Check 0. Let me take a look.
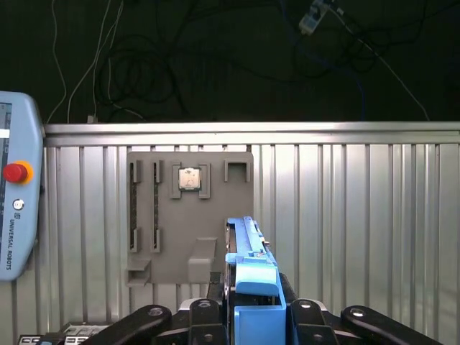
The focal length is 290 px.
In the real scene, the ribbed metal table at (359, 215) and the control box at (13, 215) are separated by 55 centimetres, point to point.
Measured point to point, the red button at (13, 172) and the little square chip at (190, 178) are 26 centimetres apart.
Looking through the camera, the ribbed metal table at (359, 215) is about 48 centimetres away.
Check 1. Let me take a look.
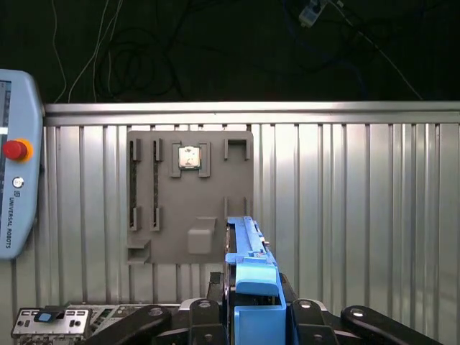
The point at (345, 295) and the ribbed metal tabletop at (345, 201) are 16 centimetres apart.
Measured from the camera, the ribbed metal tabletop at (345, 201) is 48 centimetres away.
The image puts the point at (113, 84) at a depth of 128 centimetres.
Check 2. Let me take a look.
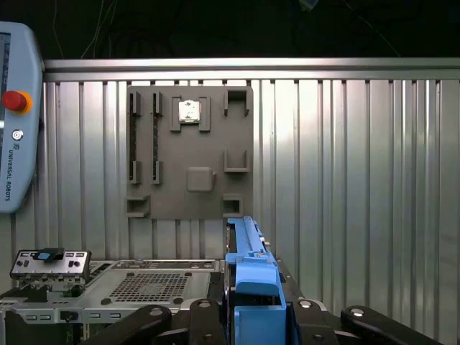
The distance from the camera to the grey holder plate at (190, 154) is 46 centimetres.
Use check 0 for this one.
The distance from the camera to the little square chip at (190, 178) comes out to 45 centimetres.
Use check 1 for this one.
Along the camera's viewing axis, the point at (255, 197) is 47 centimetres out.
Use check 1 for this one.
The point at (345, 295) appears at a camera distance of 48 centimetres.
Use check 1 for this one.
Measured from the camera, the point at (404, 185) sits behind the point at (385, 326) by 38 centimetres.
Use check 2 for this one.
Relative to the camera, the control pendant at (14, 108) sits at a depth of 42 centimetres.
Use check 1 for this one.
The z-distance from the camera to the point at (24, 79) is 43 centimetres.
